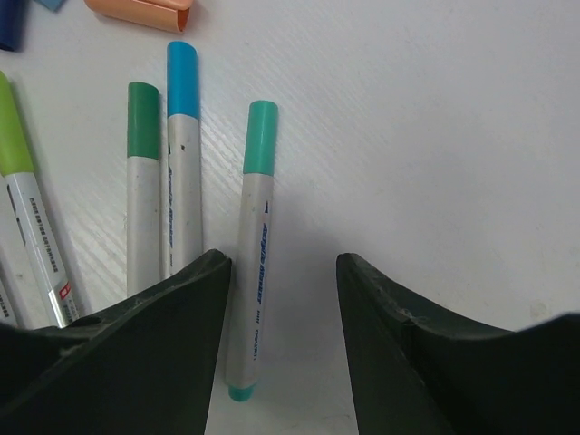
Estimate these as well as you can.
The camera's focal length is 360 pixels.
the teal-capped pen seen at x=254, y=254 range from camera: 15.0 centimeters
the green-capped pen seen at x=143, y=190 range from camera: 14.3 centimeters
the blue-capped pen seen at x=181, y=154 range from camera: 14.4 centimeters
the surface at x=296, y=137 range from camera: 15.5 centimeters
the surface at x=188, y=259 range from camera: 14.5 centimeters
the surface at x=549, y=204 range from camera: 16.3 centimeters
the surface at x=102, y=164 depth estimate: 14.9 centimeters
